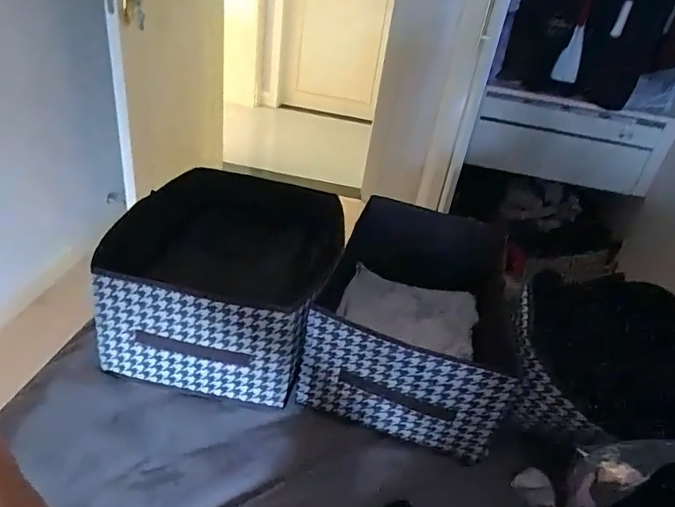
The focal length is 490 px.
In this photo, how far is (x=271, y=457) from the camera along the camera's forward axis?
679 mm

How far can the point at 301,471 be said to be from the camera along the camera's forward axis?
66.5 centimetres

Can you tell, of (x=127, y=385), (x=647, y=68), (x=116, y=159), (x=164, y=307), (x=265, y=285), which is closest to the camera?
(x=164, y=307)

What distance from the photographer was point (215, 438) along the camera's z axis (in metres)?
0.692

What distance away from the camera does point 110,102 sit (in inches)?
75.34

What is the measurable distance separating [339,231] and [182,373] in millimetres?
370

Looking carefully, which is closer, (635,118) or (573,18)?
(573,18)

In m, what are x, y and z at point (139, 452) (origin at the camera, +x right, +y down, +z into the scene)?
(-0.264, 0.265, 0.658)

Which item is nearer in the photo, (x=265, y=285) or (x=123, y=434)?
(x=123, y=434)

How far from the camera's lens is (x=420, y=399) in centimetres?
67.6

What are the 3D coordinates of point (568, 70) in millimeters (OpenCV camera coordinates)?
(836, -662, 1789)

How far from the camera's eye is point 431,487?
67.3 centimetres

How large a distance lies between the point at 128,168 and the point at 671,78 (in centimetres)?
211.1

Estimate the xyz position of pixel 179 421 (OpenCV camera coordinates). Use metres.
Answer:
(-0.226, 0.241, 0.709)

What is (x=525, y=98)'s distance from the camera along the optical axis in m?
1.846

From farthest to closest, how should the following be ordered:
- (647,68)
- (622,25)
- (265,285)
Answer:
1. (647,68)
2. (622,25)
3. (265,285)

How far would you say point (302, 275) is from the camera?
938mm

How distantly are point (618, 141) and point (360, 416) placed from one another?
65.56 inches

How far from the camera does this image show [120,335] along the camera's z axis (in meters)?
0.722

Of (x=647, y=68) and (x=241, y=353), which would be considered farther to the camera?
(x=647, y=68)

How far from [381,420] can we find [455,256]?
1.347 feet

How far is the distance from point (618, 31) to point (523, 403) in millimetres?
1503

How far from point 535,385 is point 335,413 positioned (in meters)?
0.289
